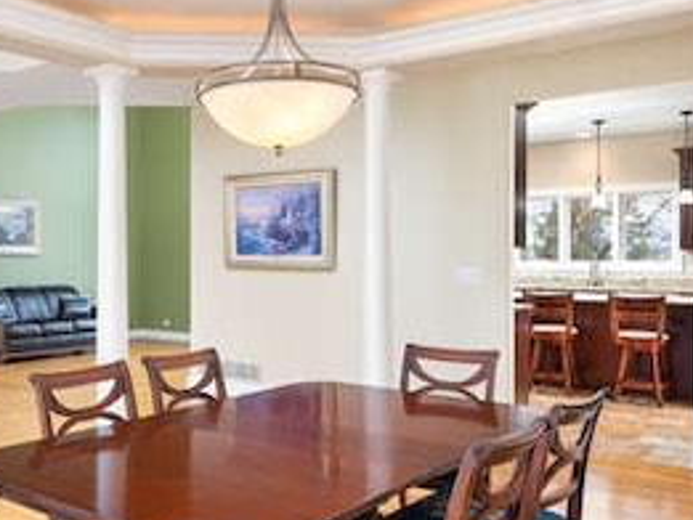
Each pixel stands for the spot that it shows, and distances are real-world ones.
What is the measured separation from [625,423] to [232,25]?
3.71 m

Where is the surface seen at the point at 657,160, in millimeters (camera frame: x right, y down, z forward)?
(2991, -982, 8675)

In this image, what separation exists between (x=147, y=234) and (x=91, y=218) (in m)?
0.84

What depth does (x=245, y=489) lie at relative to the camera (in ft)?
6.08

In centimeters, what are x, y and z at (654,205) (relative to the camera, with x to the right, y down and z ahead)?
(296, -53, 864)

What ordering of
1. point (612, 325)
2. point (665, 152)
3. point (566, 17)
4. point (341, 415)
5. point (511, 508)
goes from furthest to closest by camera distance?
point (665, 152), point (612, 325), point (566, 17), point (341, 415), point (511, 508)

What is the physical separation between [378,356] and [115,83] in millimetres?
2193

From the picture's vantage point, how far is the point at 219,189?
19.3 feet

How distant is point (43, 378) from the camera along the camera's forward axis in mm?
2500

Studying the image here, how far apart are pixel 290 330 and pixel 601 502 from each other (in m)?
2.33

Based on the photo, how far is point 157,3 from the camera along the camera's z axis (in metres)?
4.11

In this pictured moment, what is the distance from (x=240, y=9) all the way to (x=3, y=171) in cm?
665

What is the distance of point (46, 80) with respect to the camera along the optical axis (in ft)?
19.2

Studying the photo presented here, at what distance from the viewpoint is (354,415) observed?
8.82ft

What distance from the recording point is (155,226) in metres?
11.2

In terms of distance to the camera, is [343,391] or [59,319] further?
[59,319]

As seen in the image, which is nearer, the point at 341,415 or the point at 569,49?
the point at 341,415

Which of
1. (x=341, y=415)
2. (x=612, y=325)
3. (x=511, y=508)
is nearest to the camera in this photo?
(x=511, y=508)

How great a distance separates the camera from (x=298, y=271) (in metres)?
5.63

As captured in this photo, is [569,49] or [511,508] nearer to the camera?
[511,508]

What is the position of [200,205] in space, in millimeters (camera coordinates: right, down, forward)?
(-1115, -406, 5973)

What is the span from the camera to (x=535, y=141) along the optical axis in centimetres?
926

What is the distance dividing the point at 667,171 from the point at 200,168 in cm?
497
